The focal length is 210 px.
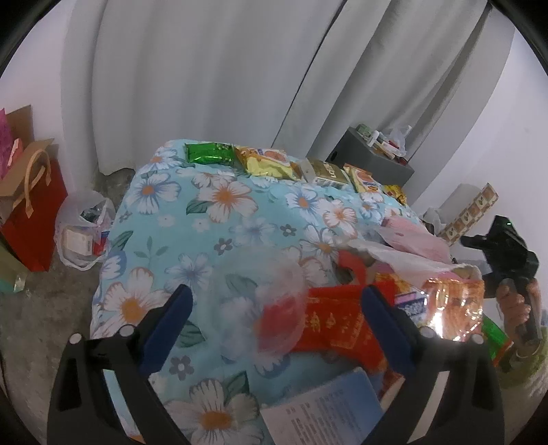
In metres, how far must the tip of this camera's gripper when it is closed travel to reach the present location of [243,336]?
0.054

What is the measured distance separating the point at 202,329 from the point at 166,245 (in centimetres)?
8.1

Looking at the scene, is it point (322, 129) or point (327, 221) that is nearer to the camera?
point (327, 221)

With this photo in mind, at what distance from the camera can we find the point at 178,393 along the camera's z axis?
10.1 cm

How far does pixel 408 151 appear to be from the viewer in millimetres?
1341

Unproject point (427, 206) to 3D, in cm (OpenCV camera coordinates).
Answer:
(130.9, -20.8, 144.1)

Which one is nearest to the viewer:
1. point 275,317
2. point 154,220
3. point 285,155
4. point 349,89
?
point 275,317

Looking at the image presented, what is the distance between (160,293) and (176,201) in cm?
10.4

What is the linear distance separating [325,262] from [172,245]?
0.511 ft

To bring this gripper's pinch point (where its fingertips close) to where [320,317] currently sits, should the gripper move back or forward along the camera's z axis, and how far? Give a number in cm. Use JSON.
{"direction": "forward", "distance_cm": 3.0}

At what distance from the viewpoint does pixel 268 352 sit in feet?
0.474

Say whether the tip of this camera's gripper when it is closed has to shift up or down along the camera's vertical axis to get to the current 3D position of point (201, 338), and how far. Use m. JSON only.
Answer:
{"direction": "down", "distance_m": 0.044}

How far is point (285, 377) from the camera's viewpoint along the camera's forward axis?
0.134 meters

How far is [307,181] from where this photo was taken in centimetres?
32.1

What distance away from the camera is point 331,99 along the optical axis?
83.8 cm

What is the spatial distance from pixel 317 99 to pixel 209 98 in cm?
49.6

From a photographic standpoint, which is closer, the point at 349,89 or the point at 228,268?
the point at 228,268

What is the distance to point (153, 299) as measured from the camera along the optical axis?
0.454ft

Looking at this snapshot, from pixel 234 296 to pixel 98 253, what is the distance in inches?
27.83

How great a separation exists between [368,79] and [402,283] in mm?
1054

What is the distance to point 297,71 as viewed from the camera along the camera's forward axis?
0.738 m

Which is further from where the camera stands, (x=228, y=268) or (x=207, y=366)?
(x=228, y=268)

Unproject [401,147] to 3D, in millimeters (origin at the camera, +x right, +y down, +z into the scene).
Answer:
(927, -600, 1241)

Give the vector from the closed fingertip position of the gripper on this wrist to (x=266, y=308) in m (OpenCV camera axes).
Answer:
(-0.005, 0.029, 0.036)

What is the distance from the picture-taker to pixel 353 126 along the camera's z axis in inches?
45.50

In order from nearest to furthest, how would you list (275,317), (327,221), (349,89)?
(275,317)
(327,221)
(349,89)

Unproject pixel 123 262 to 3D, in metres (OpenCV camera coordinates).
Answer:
(-0.131, 0.028, 0.150)
